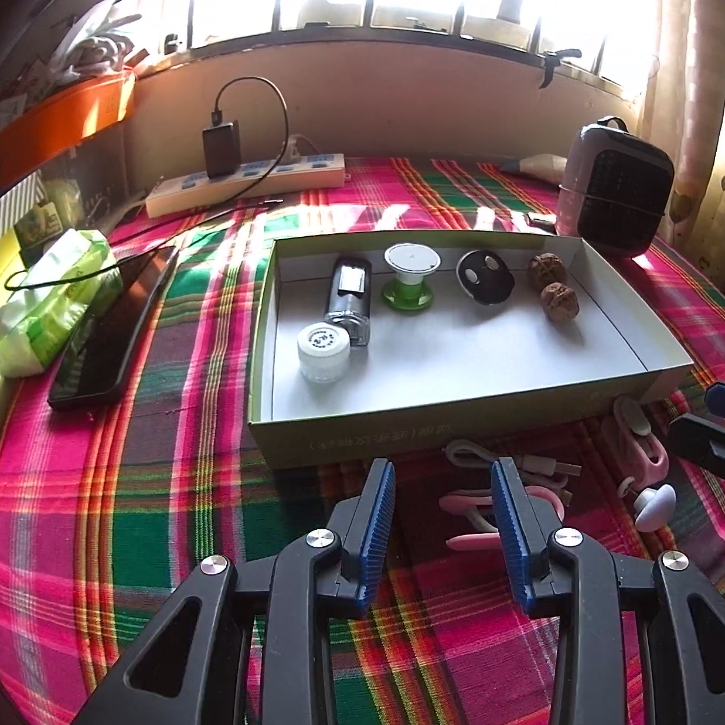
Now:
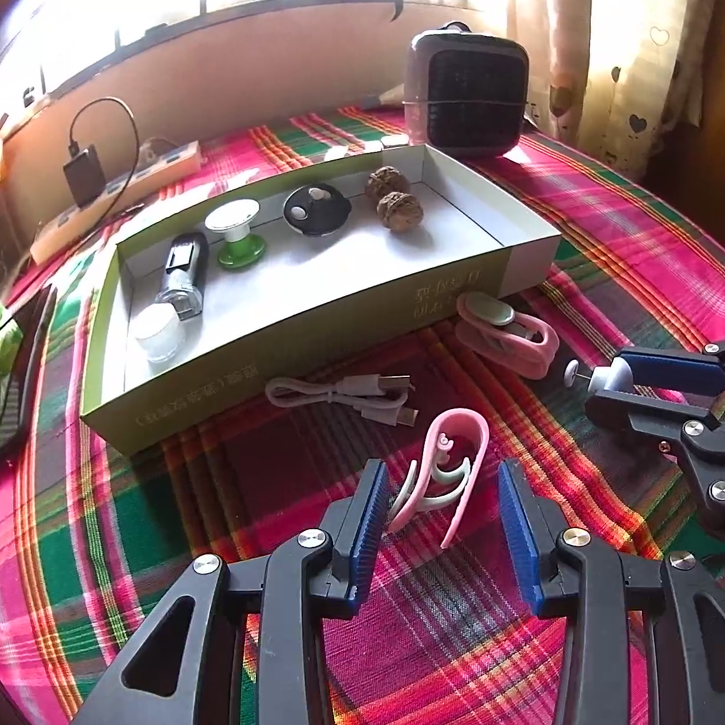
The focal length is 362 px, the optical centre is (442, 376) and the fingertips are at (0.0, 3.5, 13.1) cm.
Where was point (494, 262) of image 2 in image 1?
[648, 382]
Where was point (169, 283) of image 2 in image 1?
[339, 305]
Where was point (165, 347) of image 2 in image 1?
[331, 370]
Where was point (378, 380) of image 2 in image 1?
[556, 464]
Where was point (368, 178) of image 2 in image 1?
[532, 259]
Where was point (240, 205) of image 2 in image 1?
[422, 251]
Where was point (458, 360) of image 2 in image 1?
[601, 456]
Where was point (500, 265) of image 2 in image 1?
[649, 384]
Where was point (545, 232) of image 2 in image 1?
[682, 360]
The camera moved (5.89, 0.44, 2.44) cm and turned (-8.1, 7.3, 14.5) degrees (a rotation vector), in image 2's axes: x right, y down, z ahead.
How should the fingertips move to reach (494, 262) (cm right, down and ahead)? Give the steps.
Match in image 1: (648, 382)
Lens distortion: too large to triangulate
Estimated depth ≈ 16.0 cm
Right of the camera ≈ 2.4 cm
Down from the camera ≈ -5.3 cm
From the fingertips = (right, down, depth) - fingertips = (2.4, -5.3, 16.0) - (0.0, 3.5, 13.1) = (2.4, -8.8, 2.9) cm
Between the fingers? no
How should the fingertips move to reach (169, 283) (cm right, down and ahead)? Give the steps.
Match in image 1: (339, 305)
Lens distortion: too large to triangulate
Estimated depth ≈ 14.8 cm
Right of the camera ≈ -14.6 cm
Down from the camera ≈ -5.0 cm
From the fingertips = (right, down, depth) - fingertips = (-14.6, -5.0, 14.8) - (0.0, 3.5, 13.1) = (-14.6, -8.5, 1.7) cm
Between the fingers? no
